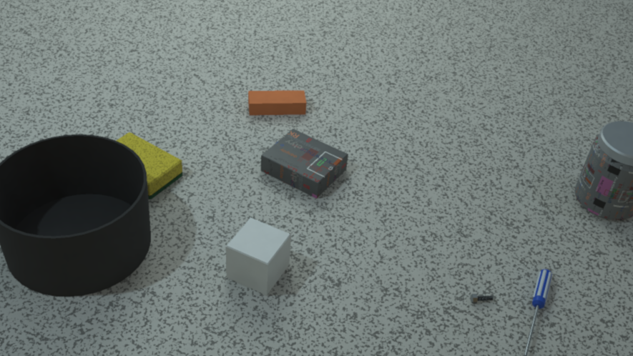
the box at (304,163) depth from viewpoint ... 96.4cm
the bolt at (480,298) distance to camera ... 84.0cm
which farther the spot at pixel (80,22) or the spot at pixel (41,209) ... the spot at pixel (80,22)
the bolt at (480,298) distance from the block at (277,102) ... 41.7cm
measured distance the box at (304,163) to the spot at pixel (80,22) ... 53.0cm
